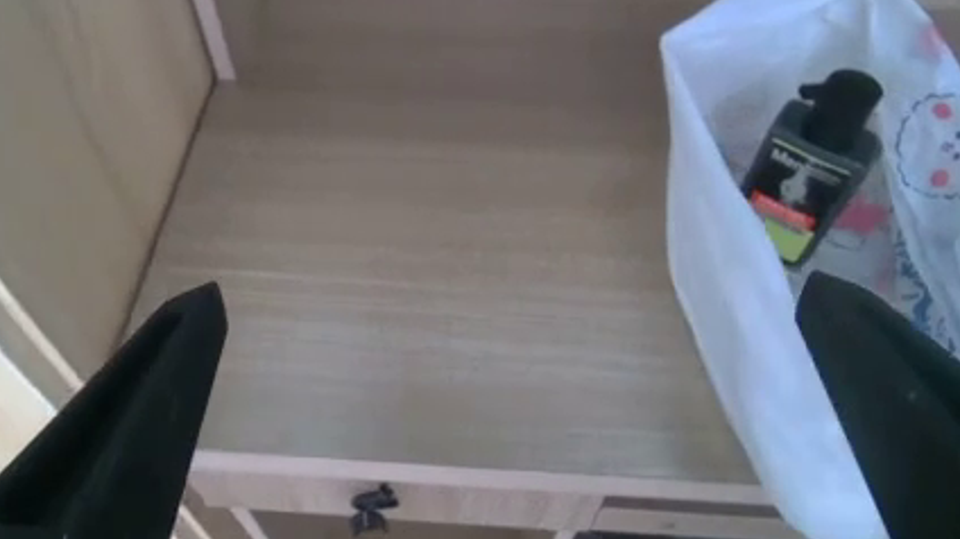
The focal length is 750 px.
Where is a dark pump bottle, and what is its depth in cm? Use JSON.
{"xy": [818, 150], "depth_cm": 42.2}
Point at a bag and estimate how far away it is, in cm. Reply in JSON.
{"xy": [920, 243], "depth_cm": 45.9}
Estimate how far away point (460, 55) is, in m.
0.610
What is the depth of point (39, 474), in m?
0.089
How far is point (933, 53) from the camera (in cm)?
44.0
